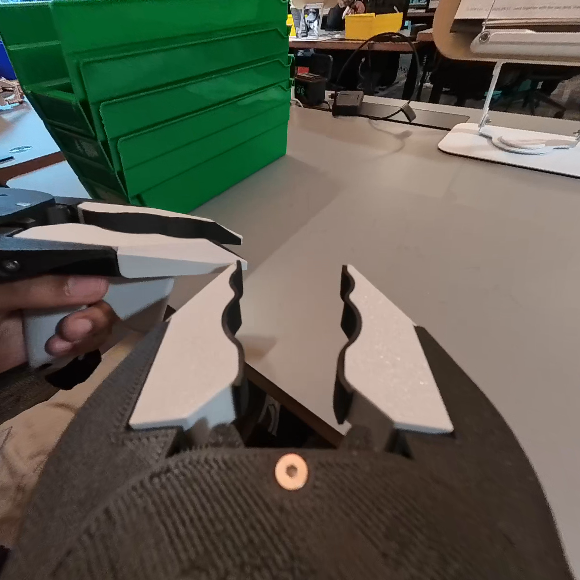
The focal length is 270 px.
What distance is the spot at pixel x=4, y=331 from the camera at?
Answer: 148 mm
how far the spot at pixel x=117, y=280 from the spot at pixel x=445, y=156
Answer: 495 mm
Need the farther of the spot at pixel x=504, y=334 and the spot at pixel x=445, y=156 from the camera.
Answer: the spot at pixel x=445, y=156
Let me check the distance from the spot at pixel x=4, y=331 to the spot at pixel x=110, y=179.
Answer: 173 mm
